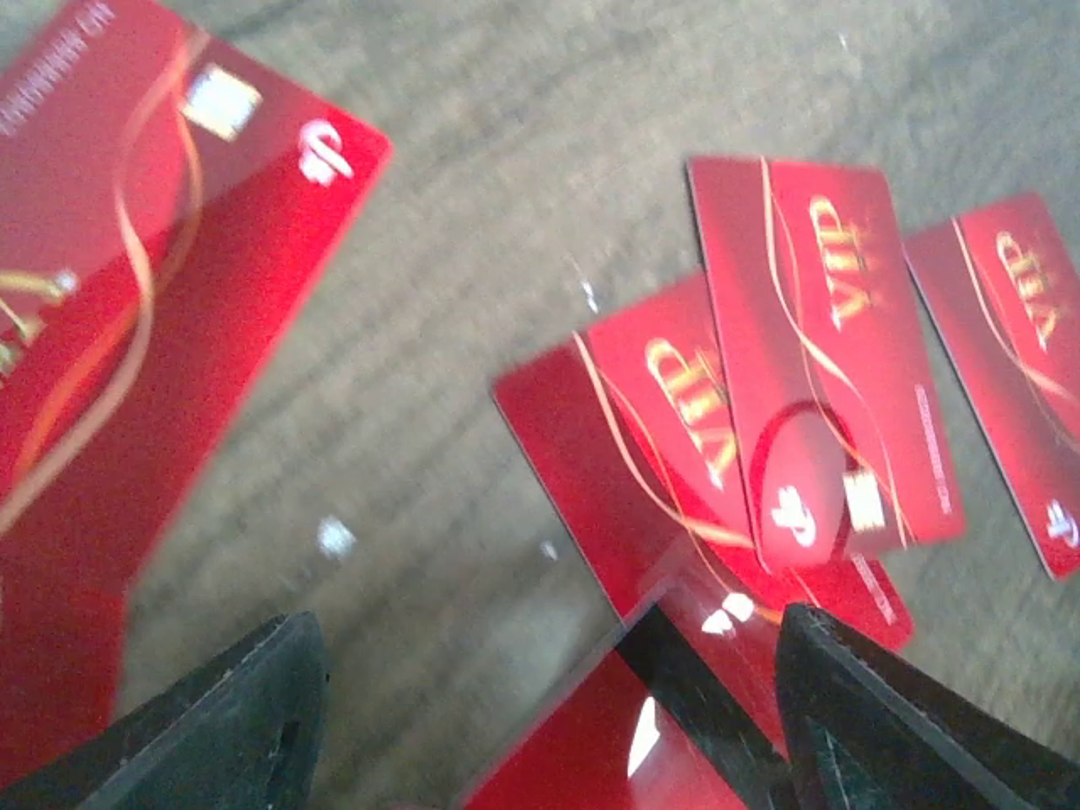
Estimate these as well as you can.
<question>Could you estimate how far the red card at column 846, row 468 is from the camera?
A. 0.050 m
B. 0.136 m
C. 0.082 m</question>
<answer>B</answer>
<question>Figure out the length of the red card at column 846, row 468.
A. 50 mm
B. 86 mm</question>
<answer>B</answer>
